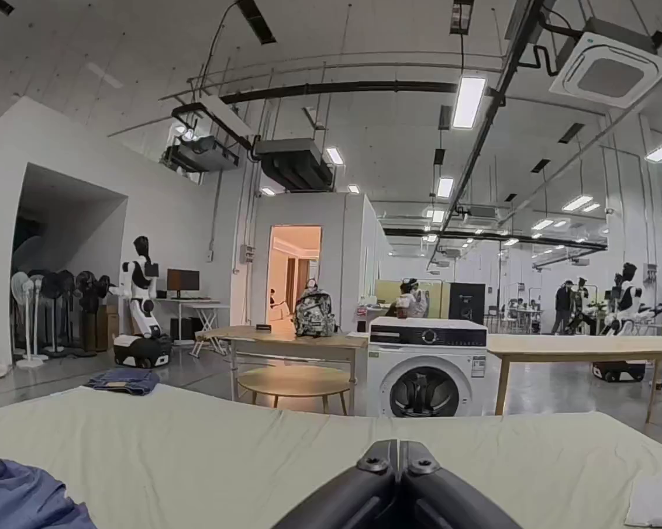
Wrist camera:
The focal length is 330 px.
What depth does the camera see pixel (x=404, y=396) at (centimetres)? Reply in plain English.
Measured from the camera, pixel (x=404, y=396) is 157.8 cm away.

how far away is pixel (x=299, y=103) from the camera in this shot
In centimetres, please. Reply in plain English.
Along the camera's viewing axis, pixel (x=299, y=103) is 729.6 cm out.

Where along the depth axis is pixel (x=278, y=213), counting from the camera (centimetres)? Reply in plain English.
The range from the camera to pixel (x=278, y=213) is 721.6 cm.

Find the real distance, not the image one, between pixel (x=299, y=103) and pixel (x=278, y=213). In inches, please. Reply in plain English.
Straight-line distance, pixel (x=299, y=103) to pixel (x=278, y=213): 105.2 in.

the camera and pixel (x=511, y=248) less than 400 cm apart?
No.

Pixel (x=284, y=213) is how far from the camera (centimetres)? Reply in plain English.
Measured from the camera, pixel (x=284, y=213) is 719.6 cm away.

